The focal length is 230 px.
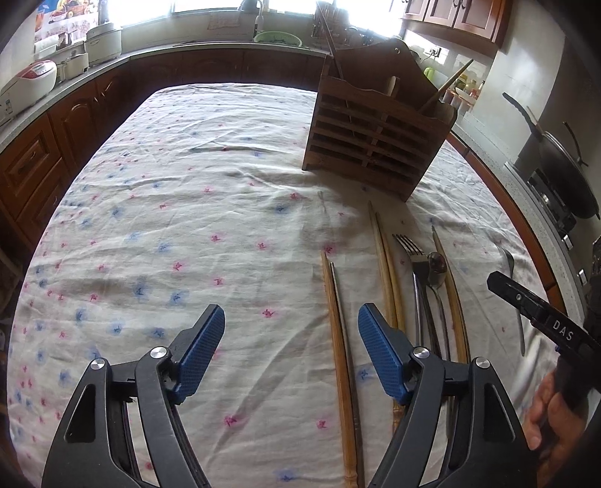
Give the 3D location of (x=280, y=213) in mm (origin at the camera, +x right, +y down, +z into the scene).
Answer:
(-8, -30, 213)

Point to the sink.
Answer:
(278, 36)

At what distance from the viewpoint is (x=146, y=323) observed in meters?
0.13

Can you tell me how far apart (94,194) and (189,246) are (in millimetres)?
154

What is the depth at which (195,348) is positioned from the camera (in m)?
0.08

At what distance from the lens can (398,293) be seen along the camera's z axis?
0.588ft

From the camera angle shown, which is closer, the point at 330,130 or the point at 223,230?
the point at 223,230

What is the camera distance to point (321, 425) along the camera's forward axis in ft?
0.38

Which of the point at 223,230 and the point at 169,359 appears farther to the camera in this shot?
the point at 223,230

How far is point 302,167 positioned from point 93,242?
9.48 inches

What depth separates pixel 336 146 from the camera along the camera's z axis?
0.766ft

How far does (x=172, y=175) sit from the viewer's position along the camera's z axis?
0.22 meters

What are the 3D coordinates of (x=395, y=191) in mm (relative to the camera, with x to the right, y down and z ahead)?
(132, -68, 262)

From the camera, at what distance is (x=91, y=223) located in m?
0.17

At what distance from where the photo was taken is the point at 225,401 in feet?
0.38

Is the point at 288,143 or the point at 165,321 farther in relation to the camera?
the point at 288,143

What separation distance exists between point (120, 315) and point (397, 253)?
0.806 feet

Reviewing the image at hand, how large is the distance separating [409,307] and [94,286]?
265mm
